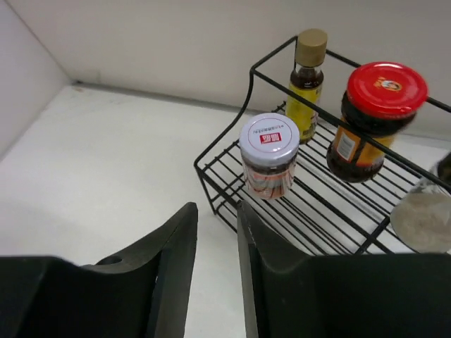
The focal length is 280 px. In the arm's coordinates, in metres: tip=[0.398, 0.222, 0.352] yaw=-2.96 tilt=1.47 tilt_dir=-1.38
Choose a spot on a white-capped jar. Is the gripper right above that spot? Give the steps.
White-capped jar: at (268, 151)
Spot straight below the gripper: (254, 305)
Offset right in the image: about 0.035 m
Offset up in the image: about 0.103 m
Image right, in the arm's axes = (cos(yaw), sin(yaw)) = (cos(-2.96), sin(-2.96)) = (-0.984, -0.181)
Image up, in the arm's axes = (-sin(yaw), cos(yaw)) = (0.181, -0.984)
Move = offset right * image right + offset up * image up = 0.035 * (-0.984, -0.181) + 0.103 * (0.181, -0.984) = (-0.016, -0.108) m
Target = tip + move = (0.398, 0.222) + (-0.016, -0.108) = (0.382, 0.114) m
Distance to move = sqrt((-0.016)^2 + (-0.108)^2) = 0.109 m
Lined up (within 0.02 m)? 0.109 >= 0.02, so no
